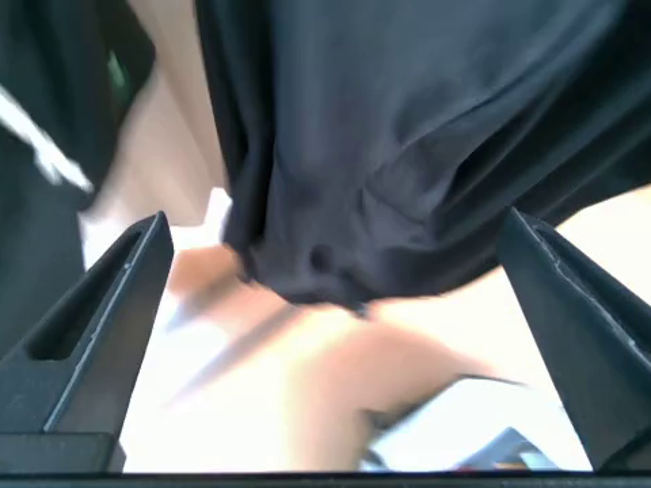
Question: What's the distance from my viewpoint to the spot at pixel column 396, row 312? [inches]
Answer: I'd say 46.7 in.

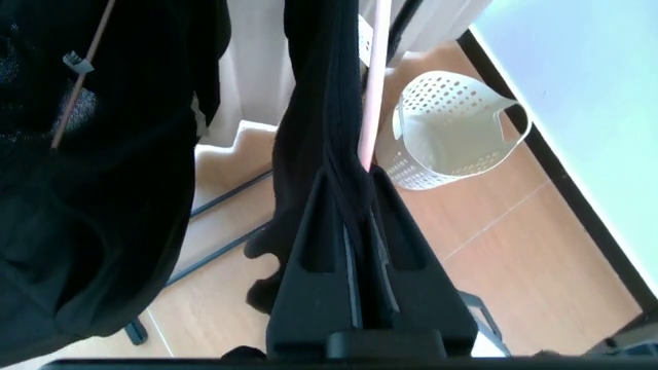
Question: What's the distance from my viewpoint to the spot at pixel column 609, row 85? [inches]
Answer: I'd say 46.6 in.

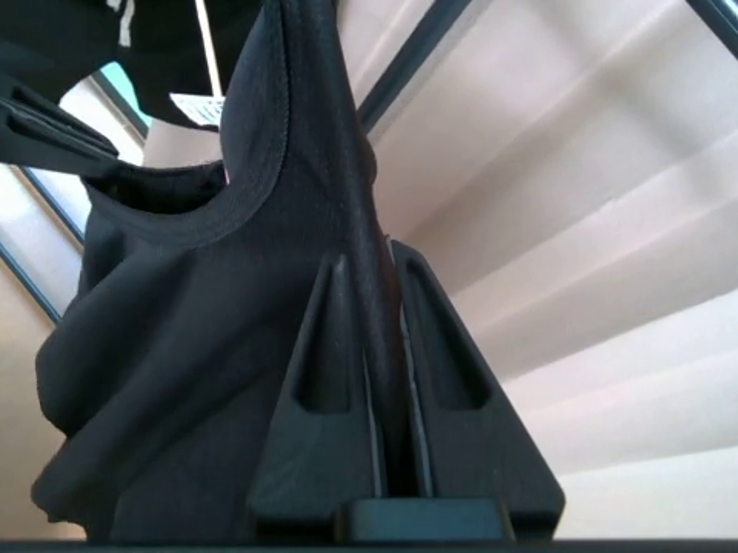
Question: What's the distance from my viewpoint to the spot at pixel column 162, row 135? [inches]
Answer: I'd say 37.9 in.

